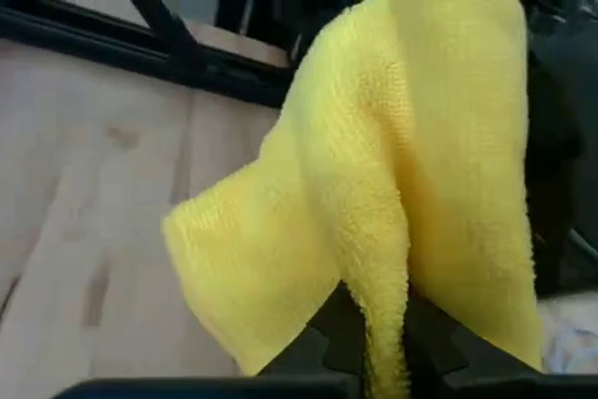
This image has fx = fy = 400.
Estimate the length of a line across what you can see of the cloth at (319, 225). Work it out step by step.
Real size ≈ 10.0 cm
Edge pixels: (164, 233), (526, 216)
Apparent size = √((526 − 164)² + (233 − 216)²) = 362 px
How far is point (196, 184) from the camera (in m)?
0.34
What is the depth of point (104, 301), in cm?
23.7
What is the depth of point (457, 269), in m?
0.09
